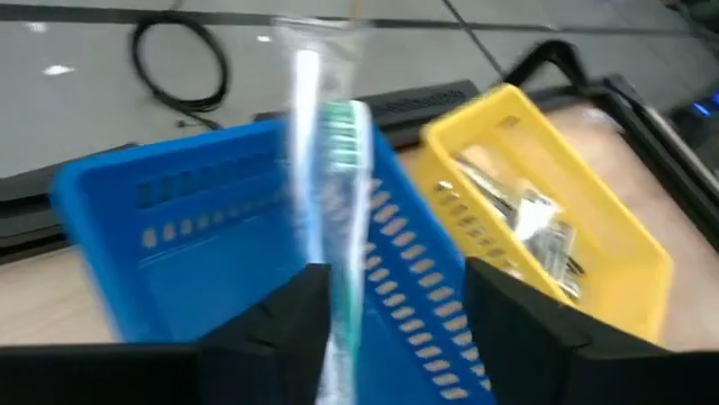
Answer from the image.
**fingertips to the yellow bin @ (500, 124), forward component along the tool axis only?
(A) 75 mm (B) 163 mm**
(B)

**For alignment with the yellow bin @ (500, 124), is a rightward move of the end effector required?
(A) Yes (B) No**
(A)

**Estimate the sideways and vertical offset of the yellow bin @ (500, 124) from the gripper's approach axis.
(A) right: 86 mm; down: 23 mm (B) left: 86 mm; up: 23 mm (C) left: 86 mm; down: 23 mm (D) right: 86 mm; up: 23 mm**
(D)

